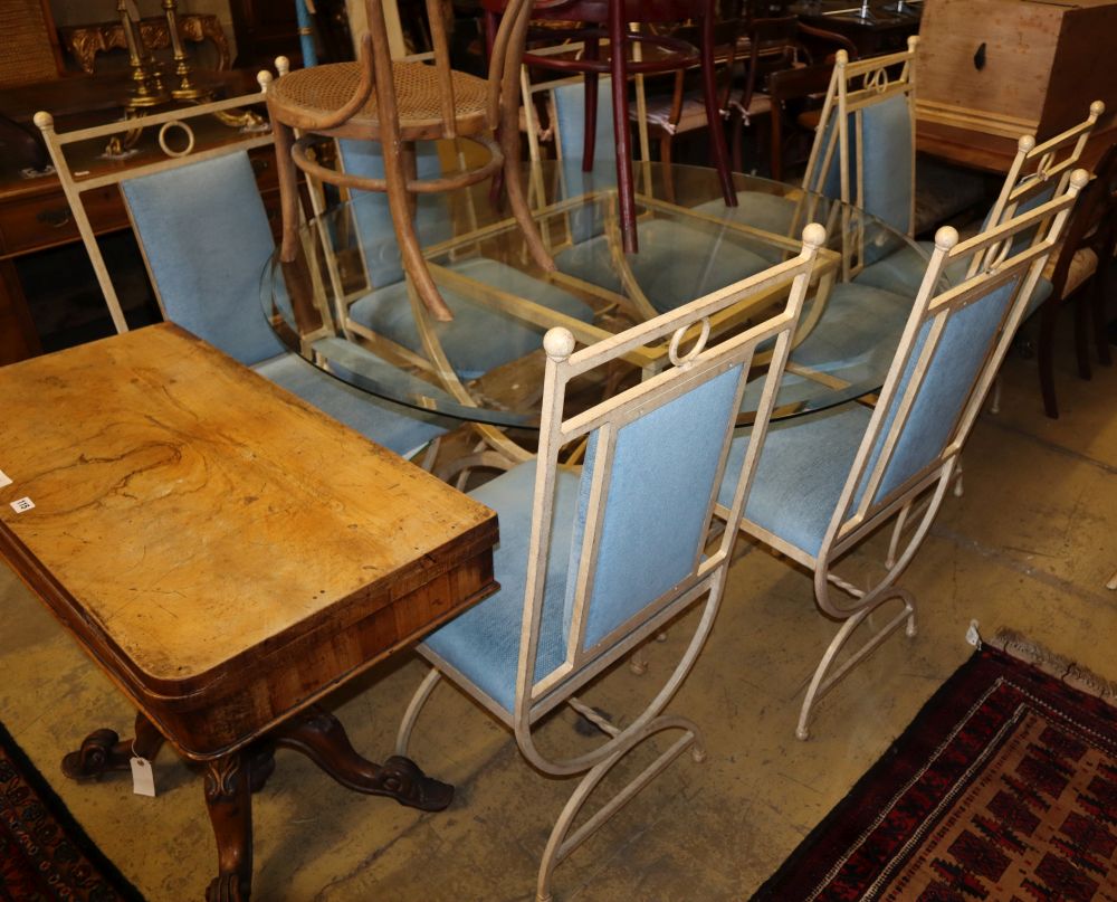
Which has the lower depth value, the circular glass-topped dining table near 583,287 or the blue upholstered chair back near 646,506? the blue upholstered chair back
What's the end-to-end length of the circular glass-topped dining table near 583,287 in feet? 4.9 ft
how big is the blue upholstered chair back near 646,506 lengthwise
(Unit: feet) 1.7 ft
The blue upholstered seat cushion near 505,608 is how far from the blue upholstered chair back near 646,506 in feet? 1.3 ft
